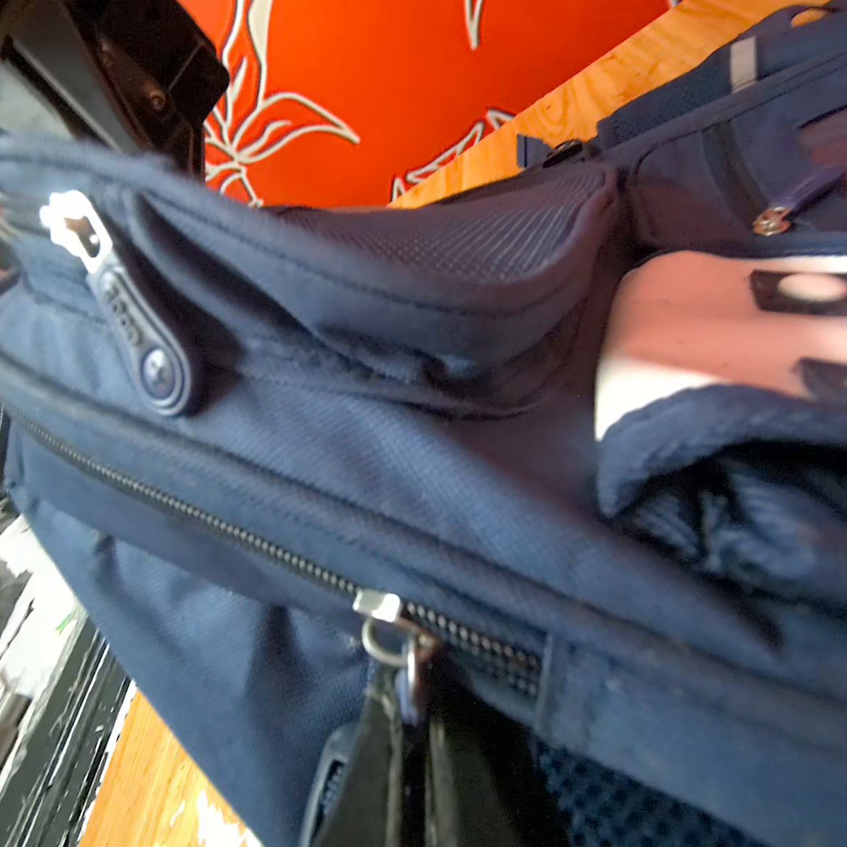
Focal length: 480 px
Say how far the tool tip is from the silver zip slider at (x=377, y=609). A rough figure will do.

approx 3 cm

